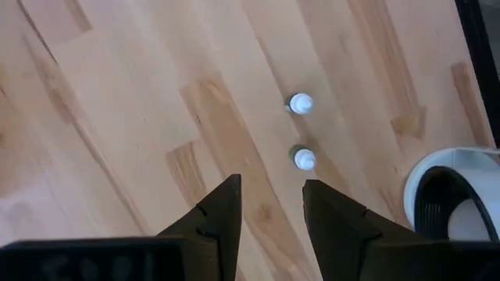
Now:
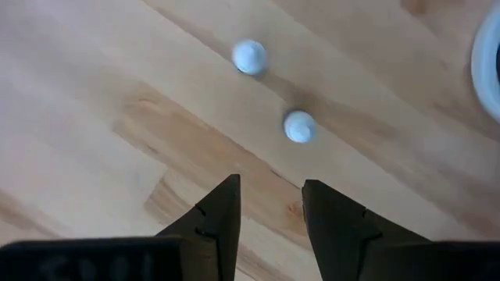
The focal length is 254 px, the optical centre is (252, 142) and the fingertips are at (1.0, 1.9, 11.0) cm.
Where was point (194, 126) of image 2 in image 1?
[234, 120]
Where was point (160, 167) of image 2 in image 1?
[195, 134]
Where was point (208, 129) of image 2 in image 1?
[243, 127]
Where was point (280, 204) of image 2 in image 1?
[258, 203]
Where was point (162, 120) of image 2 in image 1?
[216, 104]
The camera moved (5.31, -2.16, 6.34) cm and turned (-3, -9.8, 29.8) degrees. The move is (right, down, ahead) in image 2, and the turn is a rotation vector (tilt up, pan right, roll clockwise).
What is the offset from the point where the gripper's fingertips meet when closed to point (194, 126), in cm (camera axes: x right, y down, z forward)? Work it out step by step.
Match in image 1: (234, 120)
Lens distortion: small
Corrected for the turn = (234, 120) rotated by (3, 9.8, -29.8) degrees = (264, 108)
Shift in x = 264 − 194 = 70 px
Pixels from centre = 264 − 252 = 12 px
Depth = (focal length × move right − pixels from centre × move ahead) / shift = (254 × 5.31 − 12 × 6.34) / 70 = (1348.74 − 76.08) / 70 = 1272.66 / 70 = 18.2 cm
Right of the camera = (x − centre x) × depth / focal length = (194 − 252) × 18.2 / 254 = -4.2 cm
Down from the camera = (y − centre y) × depth / focal length = (126 − 142) × 18.2 / 254 = -1.1 cm
From the fingertips = (right, down, depth) − fingertips = (-4.2, -1.1, 18.2) − (1.0, 1.9, 11.0) = (-5.2, -3.0, 7.2) cm
Between the fingers? no
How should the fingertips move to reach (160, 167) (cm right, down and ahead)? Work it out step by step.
Match in image 1: (195, 134)
Lens distortion: small
Corrected for the turn = (195, 134) rotated by (3, 9.8, -29.8) degrees = (238, 139)
Shift in x = 238 − 160 = 78 px
Pixels from centre = 238 − 252 = -14 px
Depth = (focal length × move right − pixels from centre × move ahead) / shift = (254 × 5.31 − (-14) × 6.34) / 78 = (1348.74 − (-88.76)) / 78 = 1437.5 / 78 = 18.4 cm
Right of the camera = (x − centre x) × depth / focal length = (160 − 252) × 18.4 / 254 = -6.7 cm
Down from the camera = (y − centre y) × depth / focal length = (167 − 142) × 18.4 / 254 = 1.8 cm
From the fingertips = (right, down, depth) − fingertips = (-6.7, 1.8, 18.4) − (1.0, 1.9, 11.0) = (-7.7, -0.1, 7.4) cm
Between the fingers? no
